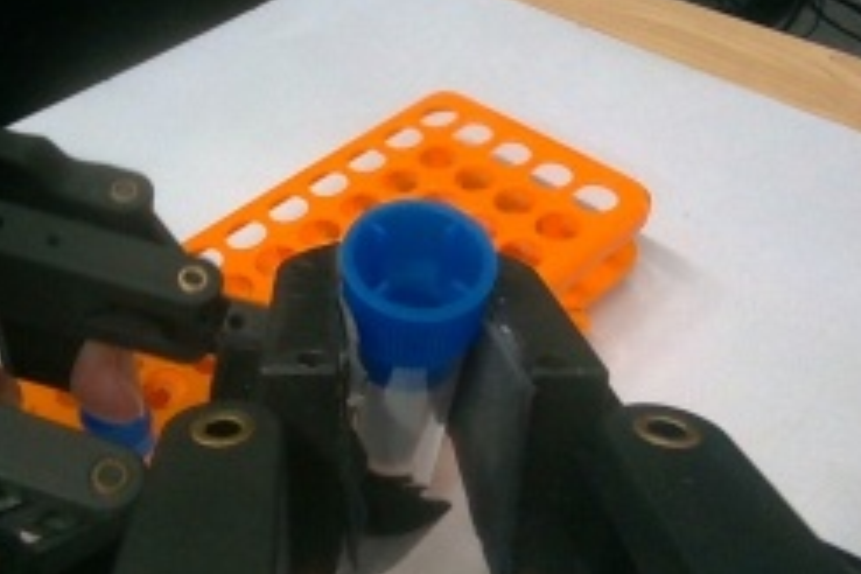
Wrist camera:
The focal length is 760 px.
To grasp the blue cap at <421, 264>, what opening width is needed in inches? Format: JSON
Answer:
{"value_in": 0.6}
